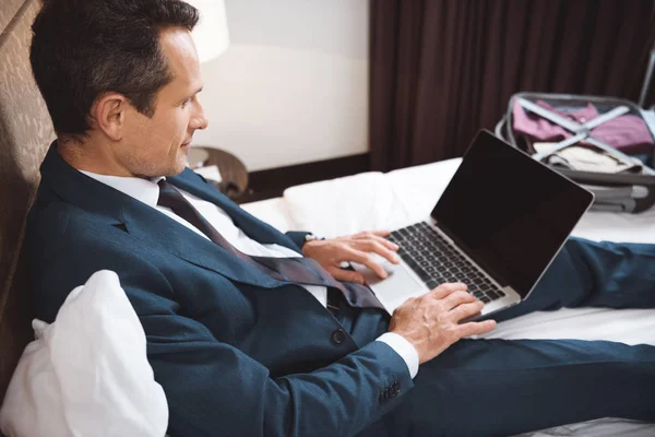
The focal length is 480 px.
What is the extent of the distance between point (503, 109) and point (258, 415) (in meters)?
2.03

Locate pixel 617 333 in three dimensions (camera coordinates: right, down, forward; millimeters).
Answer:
(641, 255, 1068)

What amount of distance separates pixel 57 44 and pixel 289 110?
1.63m

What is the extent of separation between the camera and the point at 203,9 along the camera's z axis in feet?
4.66

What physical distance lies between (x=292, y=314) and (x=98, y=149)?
45 cm

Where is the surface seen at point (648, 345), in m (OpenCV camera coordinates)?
(0.64, 0.25, 0.97)

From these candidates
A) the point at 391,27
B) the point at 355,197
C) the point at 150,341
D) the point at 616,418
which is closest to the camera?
the point at 150,341

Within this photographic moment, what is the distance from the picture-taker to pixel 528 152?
59.8 inches

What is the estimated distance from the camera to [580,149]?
1492mm

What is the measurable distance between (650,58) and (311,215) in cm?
170

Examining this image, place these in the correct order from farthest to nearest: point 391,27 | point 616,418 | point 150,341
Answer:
point 391,27
point 616,418
point 150,341

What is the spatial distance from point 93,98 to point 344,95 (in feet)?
5.60

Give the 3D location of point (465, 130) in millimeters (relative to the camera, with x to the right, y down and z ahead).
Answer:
(677, -431, 2369)

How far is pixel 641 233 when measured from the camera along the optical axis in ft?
4.39

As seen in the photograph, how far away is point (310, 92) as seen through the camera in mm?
2287

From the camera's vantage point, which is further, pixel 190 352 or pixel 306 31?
pixel 306 31

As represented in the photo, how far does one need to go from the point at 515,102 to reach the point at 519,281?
84 cm

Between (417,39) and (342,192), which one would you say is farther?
(417,39)

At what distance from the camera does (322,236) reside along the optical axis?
1.42 meters

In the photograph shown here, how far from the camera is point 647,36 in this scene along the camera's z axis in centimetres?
209

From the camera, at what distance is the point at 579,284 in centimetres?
112

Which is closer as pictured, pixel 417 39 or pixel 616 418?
pixel 616 418

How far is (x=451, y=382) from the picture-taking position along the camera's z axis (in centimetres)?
92
